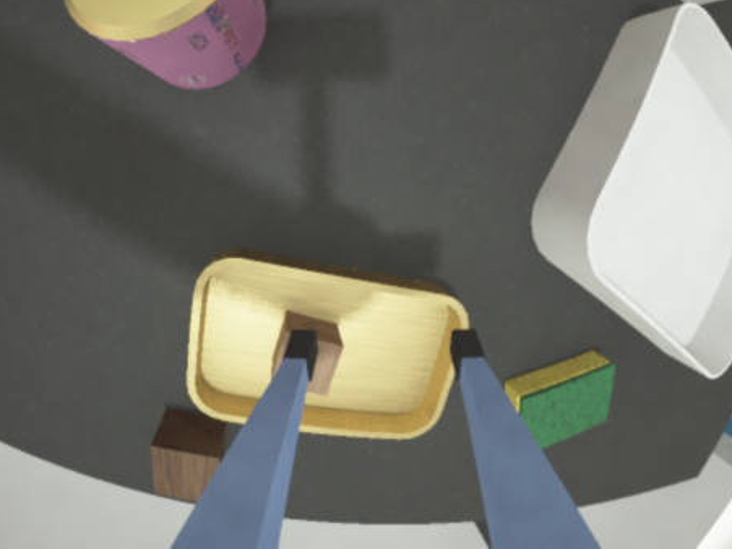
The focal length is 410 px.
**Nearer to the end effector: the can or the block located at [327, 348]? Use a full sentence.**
Considering the block located at [327, 348] and the can, the one nearest the gripper tips turns out to be the block.

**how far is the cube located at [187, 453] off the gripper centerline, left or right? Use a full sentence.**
Measured left/right from the fingertips, the cube located at [187, 453] sits 119 mm left.

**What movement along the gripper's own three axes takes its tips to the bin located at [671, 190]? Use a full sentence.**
For the jaws to reach the bin located at [671, 190], they need to travel 253 mm right, 32 mm up and 155 mm forward.

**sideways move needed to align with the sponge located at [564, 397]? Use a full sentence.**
With respect to the gripper tips, the lateral displacement of the sponge located at [564, 397] is 137 mm right.

